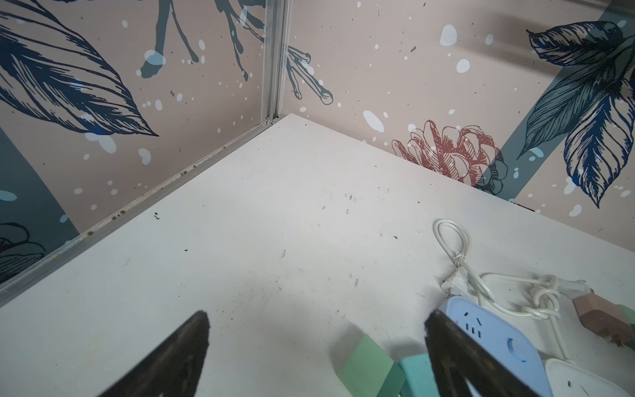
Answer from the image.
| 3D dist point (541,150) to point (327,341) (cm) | 56.5 |
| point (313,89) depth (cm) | 56.8 |
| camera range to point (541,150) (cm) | 46.5 |
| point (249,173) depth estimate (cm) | 39.0 |
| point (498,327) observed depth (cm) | 24.4 |
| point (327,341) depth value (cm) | 22.7 |
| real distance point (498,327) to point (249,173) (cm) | 38.8 |
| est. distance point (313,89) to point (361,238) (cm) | 39.5 |
